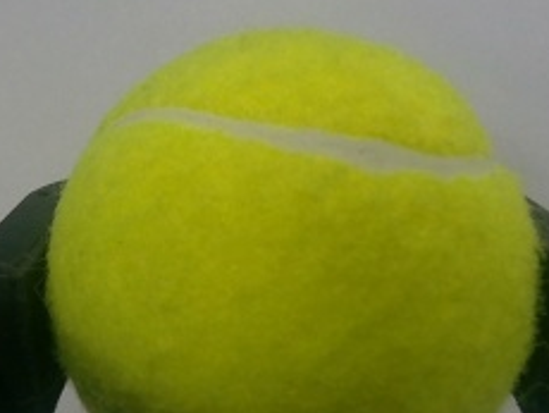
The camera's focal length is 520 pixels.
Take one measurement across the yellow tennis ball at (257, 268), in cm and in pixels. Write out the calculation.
Real span ≈ 6.5 cm
Opposite edges: (48, 268), (538, 268)
Span in pixels = 538 − 48 = 490 px
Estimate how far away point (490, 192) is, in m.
0.062
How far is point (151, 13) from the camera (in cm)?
23.3
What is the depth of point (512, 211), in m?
0.065
